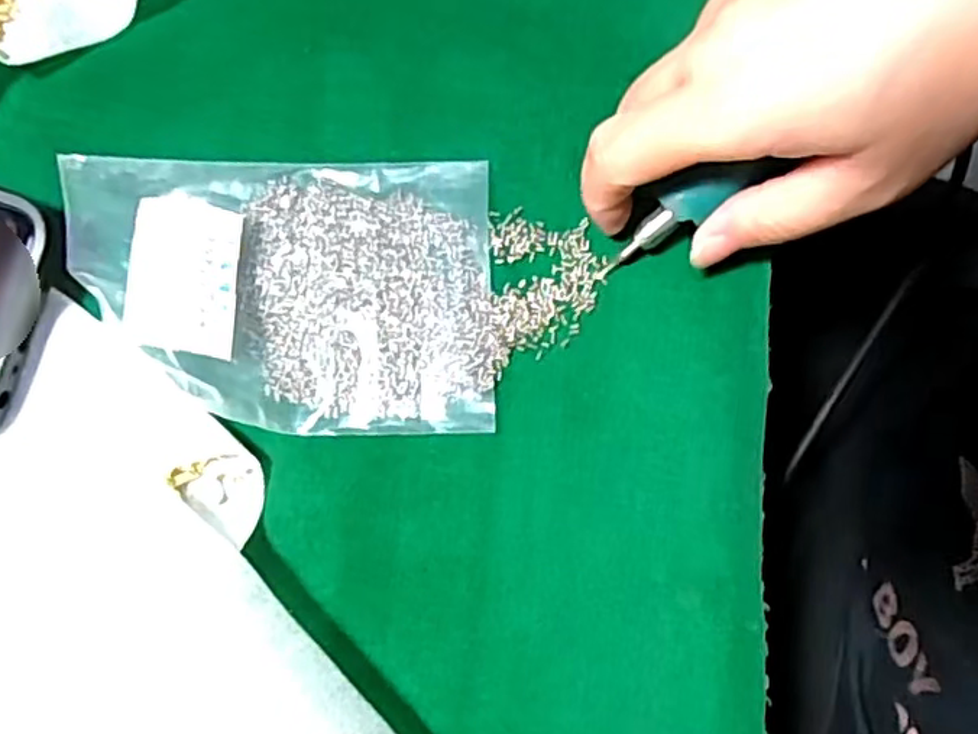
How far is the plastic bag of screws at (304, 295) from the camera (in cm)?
25.4
